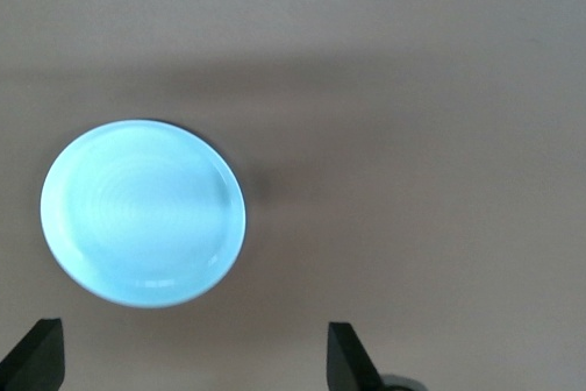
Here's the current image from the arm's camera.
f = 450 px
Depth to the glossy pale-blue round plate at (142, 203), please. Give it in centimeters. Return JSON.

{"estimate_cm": 42}

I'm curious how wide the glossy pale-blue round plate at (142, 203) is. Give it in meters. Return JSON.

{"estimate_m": 0.19}

